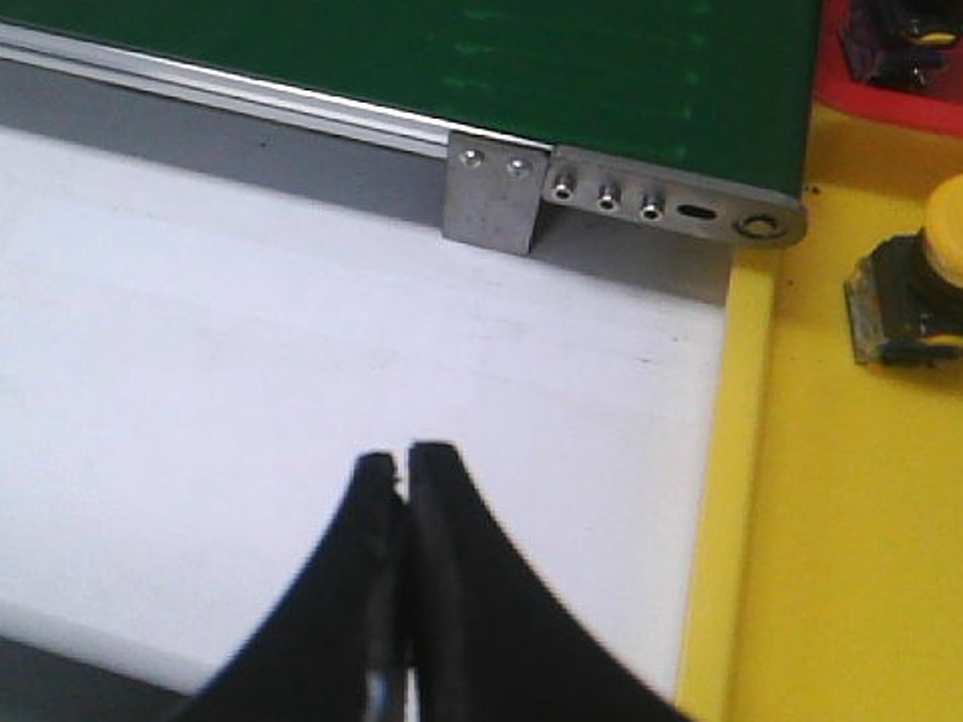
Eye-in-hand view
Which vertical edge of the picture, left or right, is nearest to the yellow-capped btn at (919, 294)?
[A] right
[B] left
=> A
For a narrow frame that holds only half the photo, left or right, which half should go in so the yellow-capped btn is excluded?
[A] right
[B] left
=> B
